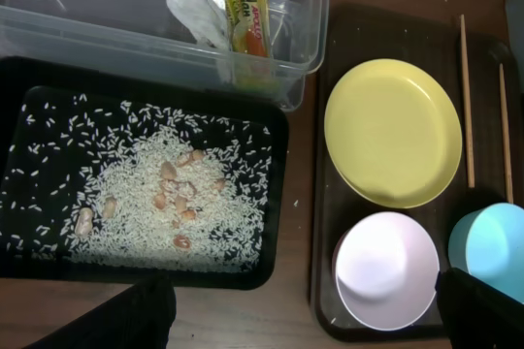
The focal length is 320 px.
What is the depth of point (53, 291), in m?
0.290
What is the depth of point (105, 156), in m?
0.313
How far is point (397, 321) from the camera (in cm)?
33.4
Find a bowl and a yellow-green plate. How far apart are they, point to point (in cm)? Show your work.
Bowl: at (385, 257), depth ≈ 36.9 cm
Yellow-green plate: at (392, 124), depth ≈ 40.0 cm
Gap in the image plane ≈ 16.1 cm
Depth gap = 40.0 - 36.9 = 3.1 cm
Distance = sqrt(gap in the image plane^2 + depth gap^2) = sqrt(16.1^2 + 3.1^2) = 16.4 cm
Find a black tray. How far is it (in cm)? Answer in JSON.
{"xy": [27, 79], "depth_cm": 29.1}
